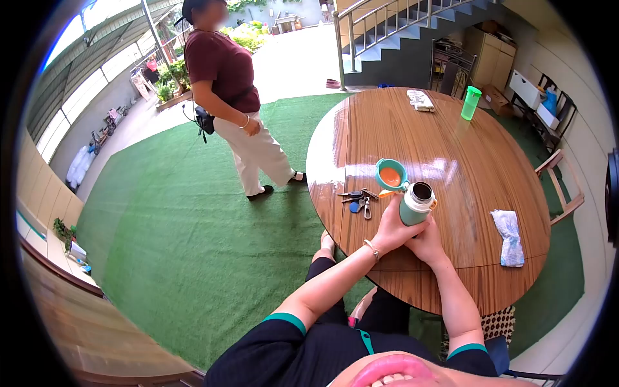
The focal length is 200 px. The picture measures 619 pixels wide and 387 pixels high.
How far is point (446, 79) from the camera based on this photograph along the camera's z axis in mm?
1095

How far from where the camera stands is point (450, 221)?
0.44m

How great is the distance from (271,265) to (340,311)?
69.3 cm

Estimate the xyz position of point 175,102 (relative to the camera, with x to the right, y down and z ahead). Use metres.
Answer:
(-2.885, -1.949, 3.178)

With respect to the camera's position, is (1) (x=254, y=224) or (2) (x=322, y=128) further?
(1) (x=254, y=224)

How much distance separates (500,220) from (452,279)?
0.959ft

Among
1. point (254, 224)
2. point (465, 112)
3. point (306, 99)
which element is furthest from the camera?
point (306, 99)

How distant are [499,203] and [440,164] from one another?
26.1 centimetres

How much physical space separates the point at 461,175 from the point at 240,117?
0.85m

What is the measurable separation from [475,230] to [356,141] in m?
0.48

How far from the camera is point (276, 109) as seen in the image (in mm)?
2082

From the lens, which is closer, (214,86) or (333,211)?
(333,211)

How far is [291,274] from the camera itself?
116.5 cm

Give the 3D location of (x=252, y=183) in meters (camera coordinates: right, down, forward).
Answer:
(-0.399, -0.070, 1.356)

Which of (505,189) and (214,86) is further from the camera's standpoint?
(214,86)

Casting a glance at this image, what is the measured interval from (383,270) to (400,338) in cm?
17.2

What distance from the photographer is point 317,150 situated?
669 millimetres

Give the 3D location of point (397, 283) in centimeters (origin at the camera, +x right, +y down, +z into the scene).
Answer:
(19.9, 20.5, 38.7)

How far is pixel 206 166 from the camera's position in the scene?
1854 millimetres

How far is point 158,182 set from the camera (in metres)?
1.84

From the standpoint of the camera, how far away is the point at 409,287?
14.72 inches

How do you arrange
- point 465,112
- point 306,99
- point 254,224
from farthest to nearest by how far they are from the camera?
point 306,99 → point 254,224 → point 465,112

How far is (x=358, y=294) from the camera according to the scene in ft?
3.38
